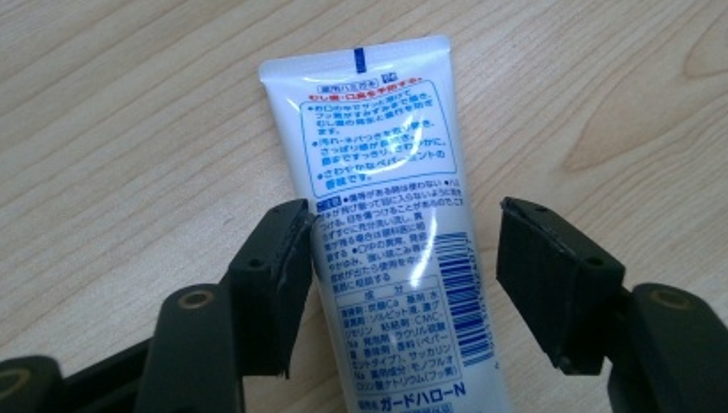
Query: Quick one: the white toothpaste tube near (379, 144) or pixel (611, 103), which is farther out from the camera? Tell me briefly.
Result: Pixel (611, 103), by depth.
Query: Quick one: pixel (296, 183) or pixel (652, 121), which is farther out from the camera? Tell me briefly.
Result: Pixel (652, 121), by depth.
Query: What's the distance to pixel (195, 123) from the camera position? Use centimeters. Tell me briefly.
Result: 12.8cm from the camera.
